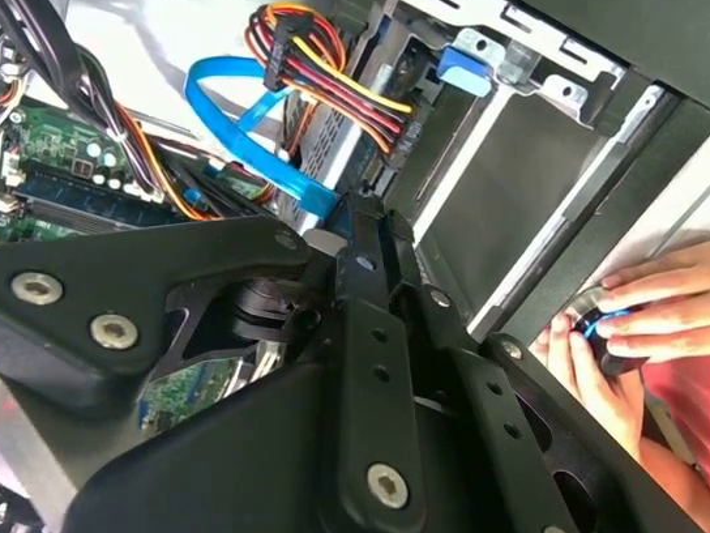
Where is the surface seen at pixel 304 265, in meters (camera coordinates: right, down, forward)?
(-0.011, 0.000, 0.114)

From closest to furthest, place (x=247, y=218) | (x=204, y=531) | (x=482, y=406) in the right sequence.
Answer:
(x=204, y=531)
(x=482, y=406)
(x=247, y=218)

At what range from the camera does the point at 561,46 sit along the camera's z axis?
0.505 ft

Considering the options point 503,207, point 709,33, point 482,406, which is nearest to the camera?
point 482,406

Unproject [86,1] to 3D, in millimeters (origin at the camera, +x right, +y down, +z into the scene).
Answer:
(-144, -142, 269)

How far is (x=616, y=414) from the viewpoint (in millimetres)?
477

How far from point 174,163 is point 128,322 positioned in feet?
0.684

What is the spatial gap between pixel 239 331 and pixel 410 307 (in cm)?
4.2

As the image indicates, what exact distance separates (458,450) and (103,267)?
2.48 inches

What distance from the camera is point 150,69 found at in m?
0.294

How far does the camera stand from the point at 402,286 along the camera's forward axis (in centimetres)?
13.1

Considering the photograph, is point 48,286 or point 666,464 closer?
point 48,286

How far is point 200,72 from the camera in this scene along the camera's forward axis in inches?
6.56

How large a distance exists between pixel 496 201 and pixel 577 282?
0.070 m

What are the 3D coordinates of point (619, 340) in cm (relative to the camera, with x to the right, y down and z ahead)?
(20.9, 5.8, 41.7)

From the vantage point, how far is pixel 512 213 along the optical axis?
0.244 meters

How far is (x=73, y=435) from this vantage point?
6.3cm

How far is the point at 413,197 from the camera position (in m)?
0.195

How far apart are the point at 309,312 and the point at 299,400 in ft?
0.120

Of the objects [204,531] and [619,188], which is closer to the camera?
[204,531]

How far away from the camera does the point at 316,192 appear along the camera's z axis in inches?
6.10

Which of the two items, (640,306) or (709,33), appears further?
(640,306)

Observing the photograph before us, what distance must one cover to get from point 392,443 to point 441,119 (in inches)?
5.28
